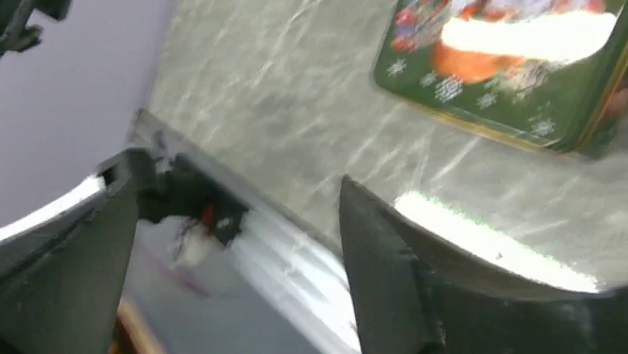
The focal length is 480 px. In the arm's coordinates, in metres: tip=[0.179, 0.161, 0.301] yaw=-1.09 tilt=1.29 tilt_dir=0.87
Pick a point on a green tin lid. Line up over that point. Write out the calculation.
Green tin lid: pixel (508, 39)
Where the gripper would land: (596, 216)
Error right in the picture: about -0.015 m
Error up in the picture: about 0.116 m
Picture right, in the arm's axes = (cos(yaw), sin(yaw)) = (cos(-1.09), sin(-1.09)) = (0.462, -0.887)
Picture up, in the arm's axes = (-sin(yaw), cos(yaw)) = (0.887, 0.462)
Move = error right * picture right + error up * picture up = -0.015 * (0.462, -0.887) + 0.116 * (0.887, 0.462) = (0.096, 0.067) m
New position = tip + move = (0.179, 0.161) + (0.096, 0.067) = (0.275, 0.228) m
Distance to move = sqrt(0.096^2 + 0.067^2) = 0.117 m
Already lined up (within 0.02 m)? 0.117 >= 0.02, so no
